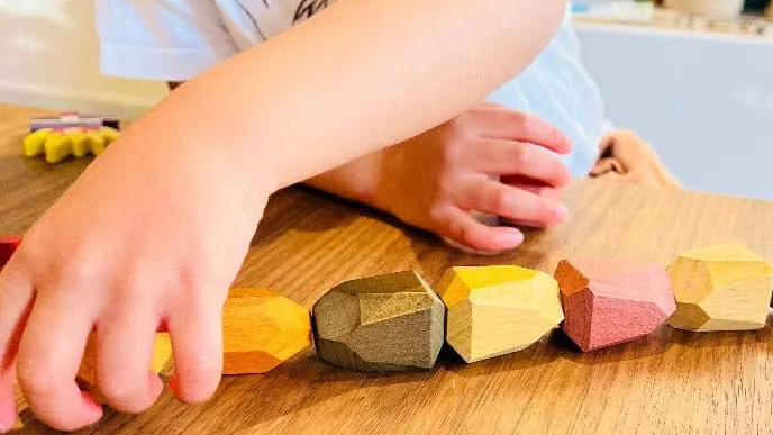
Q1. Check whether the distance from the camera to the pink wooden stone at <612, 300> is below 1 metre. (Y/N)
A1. Y.

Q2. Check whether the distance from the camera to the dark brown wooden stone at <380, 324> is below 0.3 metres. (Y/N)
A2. N.

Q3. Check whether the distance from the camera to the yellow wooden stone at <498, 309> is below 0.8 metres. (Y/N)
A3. Y.

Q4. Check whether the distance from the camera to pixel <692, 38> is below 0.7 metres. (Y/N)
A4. N.

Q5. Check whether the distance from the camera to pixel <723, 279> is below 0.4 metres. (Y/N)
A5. N.

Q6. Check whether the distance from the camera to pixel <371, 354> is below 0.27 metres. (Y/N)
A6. N.

